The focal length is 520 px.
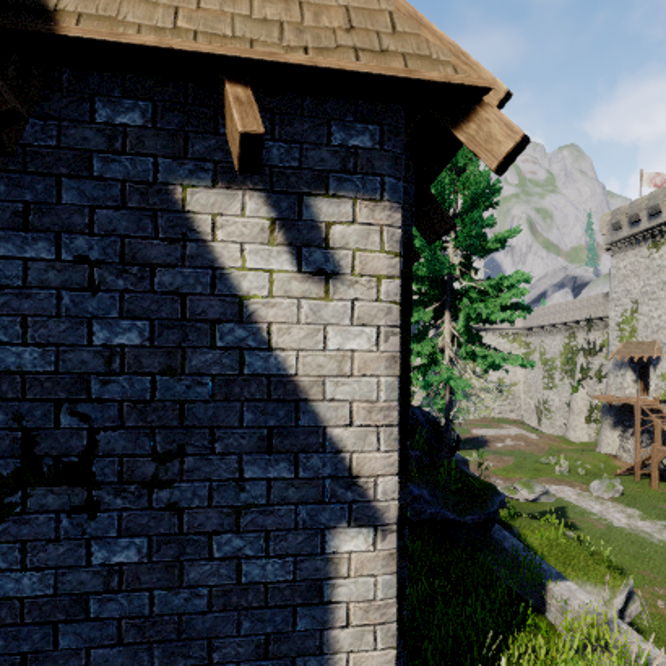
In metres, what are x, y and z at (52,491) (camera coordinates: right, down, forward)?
(-1.85, 1.08, 3.65)

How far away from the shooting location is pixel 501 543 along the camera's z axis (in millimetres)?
11483

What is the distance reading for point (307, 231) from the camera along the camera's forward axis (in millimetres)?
3881

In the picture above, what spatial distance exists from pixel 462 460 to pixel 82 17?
46.5ft

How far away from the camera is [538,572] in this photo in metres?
9.76

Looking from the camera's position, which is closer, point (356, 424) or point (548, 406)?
point (356, 424)

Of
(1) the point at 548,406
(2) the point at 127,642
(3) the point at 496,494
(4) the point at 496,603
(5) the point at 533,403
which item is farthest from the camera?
(5) the point at 533,403

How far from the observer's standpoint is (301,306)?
384 centimetres

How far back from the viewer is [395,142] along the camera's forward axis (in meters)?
3.99

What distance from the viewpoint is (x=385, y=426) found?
12.6 ft

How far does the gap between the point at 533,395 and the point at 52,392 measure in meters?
71.5

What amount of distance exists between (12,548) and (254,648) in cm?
176

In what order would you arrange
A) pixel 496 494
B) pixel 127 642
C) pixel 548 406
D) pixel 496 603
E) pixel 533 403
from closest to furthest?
1. pixel 127 642
2. pixel 496 603
3. pixel 496 494
4. pixel 548 406
5. pixel 533 403

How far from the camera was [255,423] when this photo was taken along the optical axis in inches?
148

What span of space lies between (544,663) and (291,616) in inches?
198

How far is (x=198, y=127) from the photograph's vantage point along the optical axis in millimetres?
3865

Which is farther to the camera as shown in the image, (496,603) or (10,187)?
(496,603)

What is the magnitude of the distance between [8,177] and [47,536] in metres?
2.39

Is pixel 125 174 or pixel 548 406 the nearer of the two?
pixel 125 174

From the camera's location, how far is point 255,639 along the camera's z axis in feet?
12.1

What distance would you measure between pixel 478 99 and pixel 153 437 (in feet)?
10.4

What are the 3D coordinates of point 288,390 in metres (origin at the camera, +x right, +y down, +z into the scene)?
(-0.30, 0.43, 3.80)

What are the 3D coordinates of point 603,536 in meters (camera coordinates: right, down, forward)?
(14.51, 10.93, 25.65)
